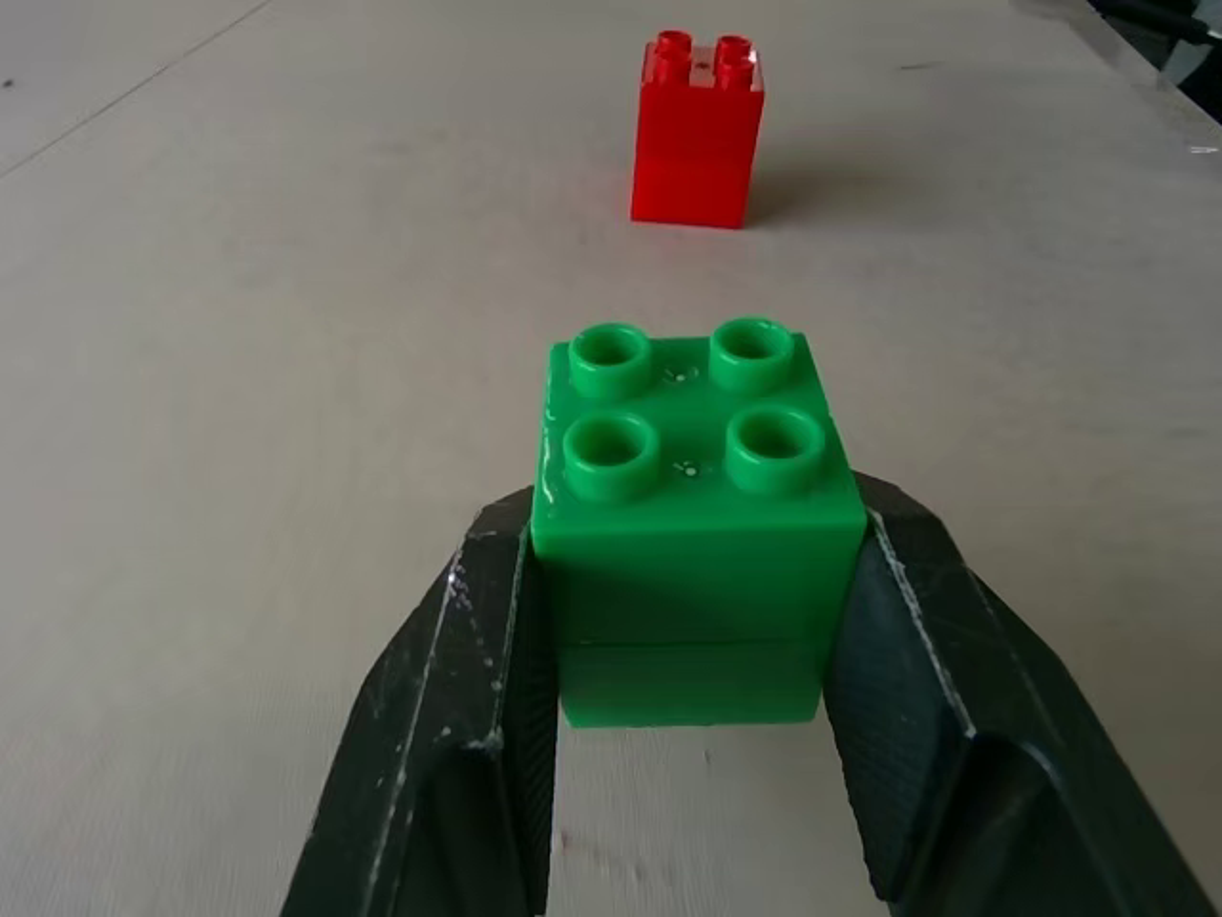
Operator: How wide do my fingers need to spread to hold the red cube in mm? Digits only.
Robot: 32
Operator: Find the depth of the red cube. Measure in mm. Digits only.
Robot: 196
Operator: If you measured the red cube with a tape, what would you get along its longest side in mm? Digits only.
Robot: 49
